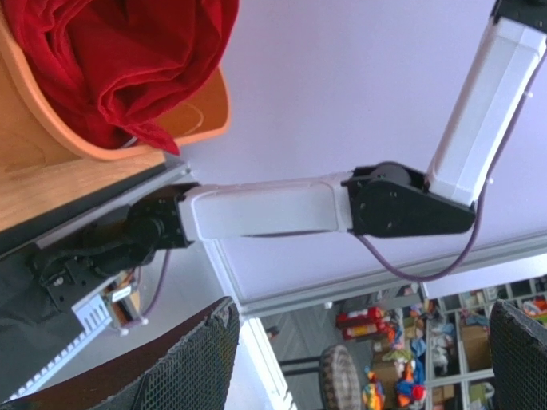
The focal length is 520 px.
Tell me if point (304, 348) is farther away than point (374, 45).
a) No
b) Yes
Answer:
b) Yes
Roughly how far is point (294, 248) from point (344, 226) in the actual scene?
a) 7 inches
b) 16 inches
c) 10 inches
d) 5 inches
Answer:
b) 16 inches
Distance of point (344, 226) from the lens?
a) 91 inches
b) 44 inches
c) 11 inches
d) 22 inches
Answer:
d) 22 inches
Find the distance between point (336, 210) and point (315, 77).
a) 7 inches
b) 4 inches
c) 14 inches
d) 28 inches
Answer:
c) 14 inches
what depth is point (336, 210) at
a) 22 inches
b) 42 inches
Answer:
a) 22 inches
Point (294, 248) is it farther from camera than point (459, 53)?
a) Yes
b) No
Answer:
a) Yes
Range to point (315, 77)?
a) 55 inches
b) 33 inches
Answer:
b) 33 inches
